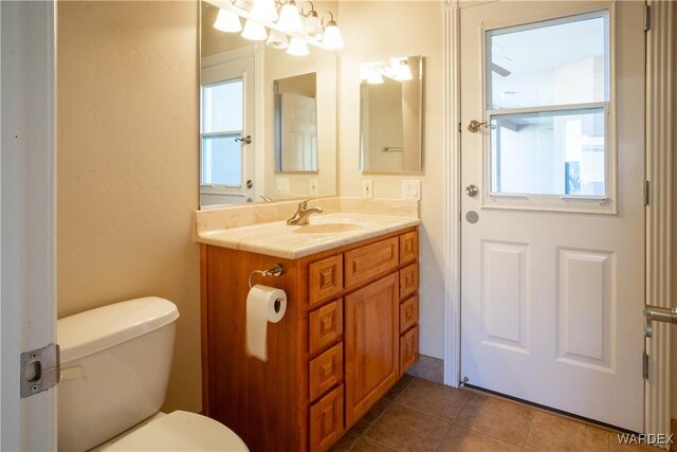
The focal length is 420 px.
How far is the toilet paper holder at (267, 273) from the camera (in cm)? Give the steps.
Opposite edges: (248, 282), (283, 266)
Real size ≈ 13.4 cm
Size in the image = √((283 - 248)² + (282 - 266)²) = 38 px
Distance = focal length · real size / size in the image = 420 · 13.4 / 38 = 148.1 cm
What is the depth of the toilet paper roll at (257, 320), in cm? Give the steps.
Opposite edges: (269, 286), (254, 358)
Real size ≈ 24.5 cm
Size in the image = √((269 - 254)² + (358 - 286)²) = 74 px
Distance = focal length · real size / size in the image = 420 · 24.5 / 74 = 139.1 cm
